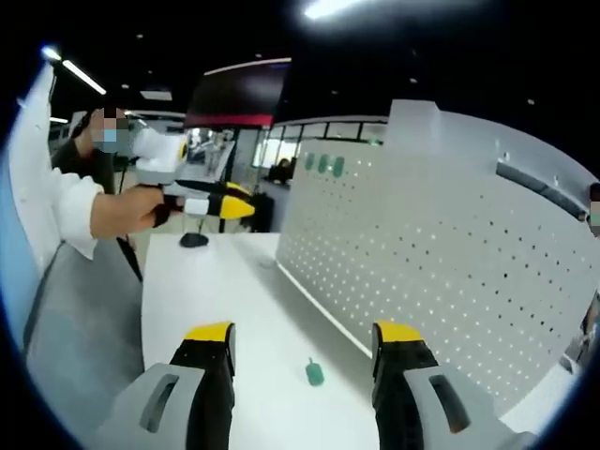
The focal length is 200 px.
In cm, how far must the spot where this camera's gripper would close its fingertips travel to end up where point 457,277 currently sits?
21.7

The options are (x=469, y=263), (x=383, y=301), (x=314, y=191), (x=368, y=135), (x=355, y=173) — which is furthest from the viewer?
(x=368, y=135)

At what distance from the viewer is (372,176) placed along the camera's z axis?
0.33 meters

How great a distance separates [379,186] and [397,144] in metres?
2.71

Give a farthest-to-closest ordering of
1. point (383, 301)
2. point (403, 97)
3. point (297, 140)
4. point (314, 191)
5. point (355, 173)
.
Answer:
point (297, 140)
point (403, 97)
point (314, 191)
point (355, 173)
point (383, 301)

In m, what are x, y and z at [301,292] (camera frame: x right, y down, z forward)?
(-0.006, 0.153, 0.488)

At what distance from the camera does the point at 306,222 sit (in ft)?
1.59

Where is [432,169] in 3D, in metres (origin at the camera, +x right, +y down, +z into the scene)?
(0.191, -0.093, 0.239)

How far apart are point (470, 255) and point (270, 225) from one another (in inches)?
105.66

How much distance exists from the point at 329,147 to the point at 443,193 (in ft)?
0.89

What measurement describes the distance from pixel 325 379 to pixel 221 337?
0.27m

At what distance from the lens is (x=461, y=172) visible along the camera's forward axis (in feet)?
0.66

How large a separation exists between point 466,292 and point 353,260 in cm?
21.5

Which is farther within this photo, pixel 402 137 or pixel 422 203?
pixel 402 137

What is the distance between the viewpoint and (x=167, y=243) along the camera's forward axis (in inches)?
20.44

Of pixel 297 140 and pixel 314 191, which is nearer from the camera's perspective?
pixel 314 191

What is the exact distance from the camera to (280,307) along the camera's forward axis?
1.366ft

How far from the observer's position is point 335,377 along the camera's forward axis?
0.26m

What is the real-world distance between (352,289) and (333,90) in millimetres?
3675

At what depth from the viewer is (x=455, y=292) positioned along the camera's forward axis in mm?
209

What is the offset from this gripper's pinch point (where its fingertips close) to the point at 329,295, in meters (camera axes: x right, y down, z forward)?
(0.045, 0.084, 0.288)

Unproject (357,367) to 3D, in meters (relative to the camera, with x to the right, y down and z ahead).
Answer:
(0.097, 0.244, 0.287)

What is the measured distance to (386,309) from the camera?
0.30 m

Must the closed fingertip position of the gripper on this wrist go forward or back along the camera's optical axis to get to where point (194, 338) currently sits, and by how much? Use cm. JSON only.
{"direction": "back", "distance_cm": 5.0}

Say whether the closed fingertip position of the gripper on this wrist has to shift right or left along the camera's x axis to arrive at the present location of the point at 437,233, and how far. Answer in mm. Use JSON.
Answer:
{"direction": "right", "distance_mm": 179}

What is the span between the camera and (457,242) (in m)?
0.21

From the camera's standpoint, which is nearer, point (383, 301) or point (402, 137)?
point (383, 301)
